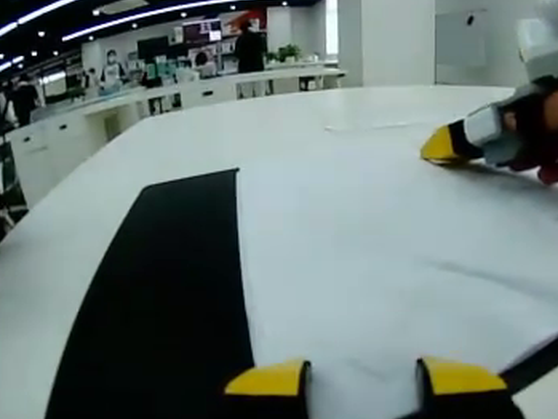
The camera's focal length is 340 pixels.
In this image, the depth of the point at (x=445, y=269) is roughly 15.7 centimetres.
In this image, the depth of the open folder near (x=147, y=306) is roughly 17.6 centimetres.
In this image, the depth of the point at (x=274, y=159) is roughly 38.9 centimetres.
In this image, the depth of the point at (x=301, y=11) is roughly 588.9 centimetres.
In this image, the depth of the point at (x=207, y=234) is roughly 24.3 centimetres.
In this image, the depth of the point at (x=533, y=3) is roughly 187.5 centimetres.
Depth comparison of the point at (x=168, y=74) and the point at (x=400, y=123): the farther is the point at (x=168, y=74).
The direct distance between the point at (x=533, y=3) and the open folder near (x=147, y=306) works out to 331.6 centimetres.
